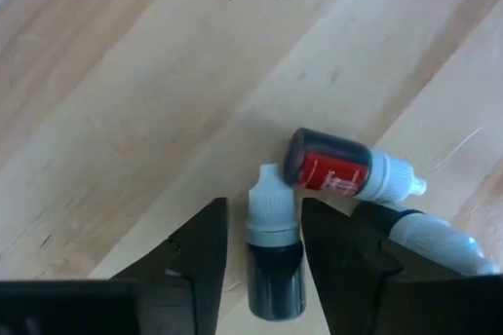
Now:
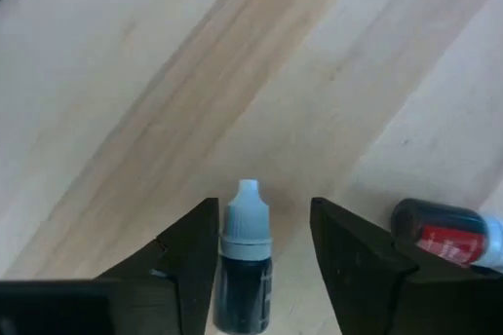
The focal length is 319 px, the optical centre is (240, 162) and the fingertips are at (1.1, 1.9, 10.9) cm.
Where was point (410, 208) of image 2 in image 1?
[300, 137]
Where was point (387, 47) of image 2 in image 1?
out of view
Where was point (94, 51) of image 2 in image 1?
out of view
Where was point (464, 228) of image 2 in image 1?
[347, 158]
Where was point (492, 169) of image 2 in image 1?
[388, 106]
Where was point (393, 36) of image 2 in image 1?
out of view
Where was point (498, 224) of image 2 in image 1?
[383, 158]
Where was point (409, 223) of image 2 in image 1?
[297, 152]
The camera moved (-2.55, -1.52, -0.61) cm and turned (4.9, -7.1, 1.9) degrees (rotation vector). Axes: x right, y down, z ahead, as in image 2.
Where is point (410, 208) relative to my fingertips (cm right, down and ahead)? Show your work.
In image 1: (300, 137)
Lens distortion: small
Without the rotation = (300, 137) rotated by (-4.9, 7.1, -1.9) degrees = (341, 161)
Shift in x = 341 - 410 = -69 px
Pixels from centre = 341 - 240 = 101 px
Depth = (focal length × move right - pixels from centre × move ahead) / shift = (319 × (-2.55) - 101 × (-0.61)) / (-69) = (-813.45 - (-61.61)) / (-69) = -751.84 / (-69) = 10.9 cm
Right of the camera = (x - centre x) × depth / focal length = (410 - 240) × 10.9 / 319 = 5.8 cm
Down from the camera = (y - centre y) × depth / focal length = (208 - 162) × 10.9 / 319 = 1.6 cm
From the fingertips = (right, down, depth) - fingertips = (5.8, 1.6, 10.9) - (1.1, 1.9, 10.9) = (4.7, -0.3, 0.0) cm
Between the fingers? maybe
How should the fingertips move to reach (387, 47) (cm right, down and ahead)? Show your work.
In image 1: out of view, so can't triangulate
Estimated depth ≈ 11.7 cm
Right of the camera = (x - centre x) × depth / focal length = (387 - 240) × 11.7 / 319 = 5.4 cm
Down from the camera = (y - centre y) × depth / focal length = (47 - 162) × 11.7 / 319 = -4.2 cm
From the fingertips = (right, down, depth) - fingertips = (5.4, -4.2, 11.7) - (1.1, 1.9, 10.9) = (4.3, -6.1, 0.8) cm
Between the fingers? no
